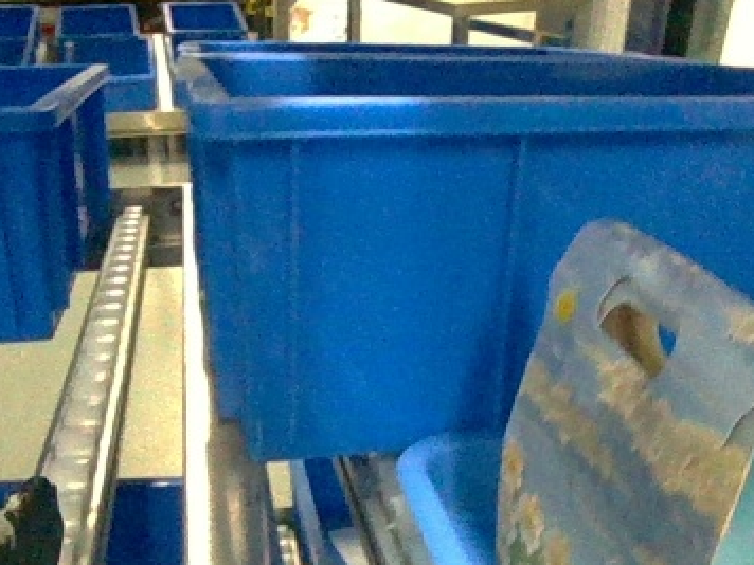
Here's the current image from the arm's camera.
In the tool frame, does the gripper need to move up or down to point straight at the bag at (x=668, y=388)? Shift down.
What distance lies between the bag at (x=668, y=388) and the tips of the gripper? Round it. My estimate: 15 centimeters.
